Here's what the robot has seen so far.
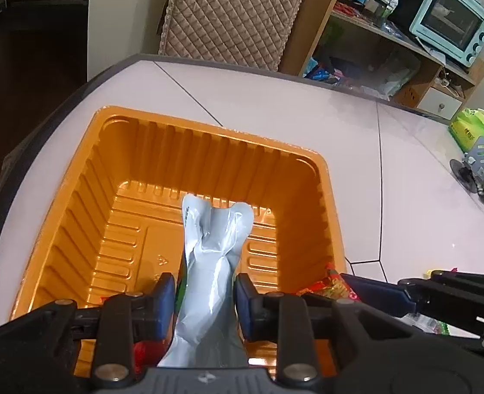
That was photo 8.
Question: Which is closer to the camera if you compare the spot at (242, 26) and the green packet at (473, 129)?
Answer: The green packet at (473, 129)

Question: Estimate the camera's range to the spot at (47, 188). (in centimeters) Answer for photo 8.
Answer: Approximately 26.5 cm

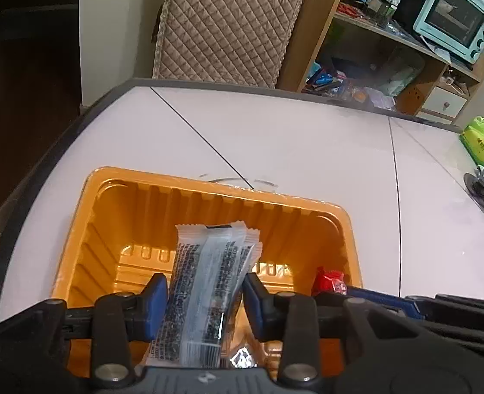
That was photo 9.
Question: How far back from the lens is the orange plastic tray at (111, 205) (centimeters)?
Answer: Approximately 22.7 cm

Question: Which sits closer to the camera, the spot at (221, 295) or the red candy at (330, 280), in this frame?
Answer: The spot at (221, 295)

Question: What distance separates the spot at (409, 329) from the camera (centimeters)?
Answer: Approximately 7.5 cm

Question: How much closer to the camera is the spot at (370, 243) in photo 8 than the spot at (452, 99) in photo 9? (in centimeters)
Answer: 79.8 cm

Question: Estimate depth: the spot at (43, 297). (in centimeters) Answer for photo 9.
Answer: Approximately 21.5 cm

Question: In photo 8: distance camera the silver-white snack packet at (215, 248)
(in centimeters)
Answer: Approximately 15.8 cm

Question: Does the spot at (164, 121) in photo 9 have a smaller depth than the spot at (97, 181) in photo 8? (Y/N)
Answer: N

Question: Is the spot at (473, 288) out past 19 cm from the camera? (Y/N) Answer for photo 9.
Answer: Y

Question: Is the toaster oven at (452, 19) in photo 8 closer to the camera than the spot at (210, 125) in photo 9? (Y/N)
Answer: N

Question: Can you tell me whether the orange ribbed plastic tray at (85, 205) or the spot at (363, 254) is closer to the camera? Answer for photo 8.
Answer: The orange ribbed plastic tray at (85, 205)

